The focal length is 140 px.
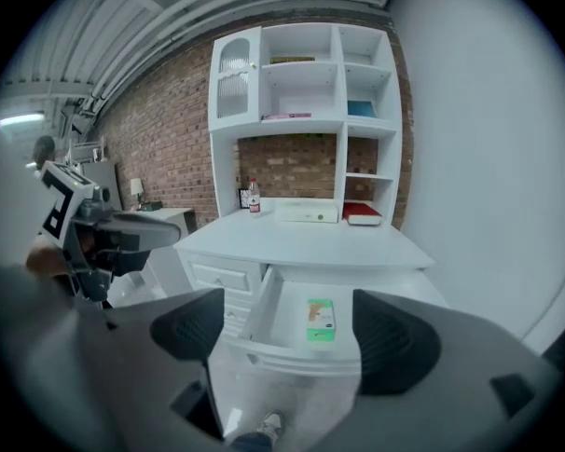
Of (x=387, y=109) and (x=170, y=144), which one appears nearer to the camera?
(x=387, y=109)

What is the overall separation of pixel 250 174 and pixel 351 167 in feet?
2.433

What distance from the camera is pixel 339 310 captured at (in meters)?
0.380

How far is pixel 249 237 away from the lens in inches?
23.06

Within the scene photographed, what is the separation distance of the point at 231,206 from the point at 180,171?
74.0 cm

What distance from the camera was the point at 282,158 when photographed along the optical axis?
933 mm

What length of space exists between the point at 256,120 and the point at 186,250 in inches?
26.35

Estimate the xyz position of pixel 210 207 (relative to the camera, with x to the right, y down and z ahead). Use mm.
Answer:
(-654, -166, 1183)

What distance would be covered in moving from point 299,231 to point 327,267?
0.249 meters

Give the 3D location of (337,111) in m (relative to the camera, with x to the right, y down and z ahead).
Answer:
(0.292, -0.615, 0.594)

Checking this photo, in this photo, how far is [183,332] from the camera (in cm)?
4.4

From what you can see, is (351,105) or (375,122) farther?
(351,105)

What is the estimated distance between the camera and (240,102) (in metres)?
0.557

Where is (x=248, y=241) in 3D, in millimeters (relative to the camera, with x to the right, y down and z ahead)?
(-135, 63, 548)

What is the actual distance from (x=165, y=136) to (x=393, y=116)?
183.5cm

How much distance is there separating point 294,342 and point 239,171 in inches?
42.73

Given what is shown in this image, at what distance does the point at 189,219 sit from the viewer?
1278 mm

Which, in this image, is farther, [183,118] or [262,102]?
[183,118]

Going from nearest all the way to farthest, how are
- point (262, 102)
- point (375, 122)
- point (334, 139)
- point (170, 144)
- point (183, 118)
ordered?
point (375, 122) < point (262, 102) < point (334, 139) < point (183, 118) < point (170, 144)

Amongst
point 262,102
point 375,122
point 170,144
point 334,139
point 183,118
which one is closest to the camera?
point 375,122

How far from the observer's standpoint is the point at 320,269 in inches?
18.54

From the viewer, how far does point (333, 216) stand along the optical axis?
68.8 cm

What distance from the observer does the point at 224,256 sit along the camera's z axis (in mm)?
473
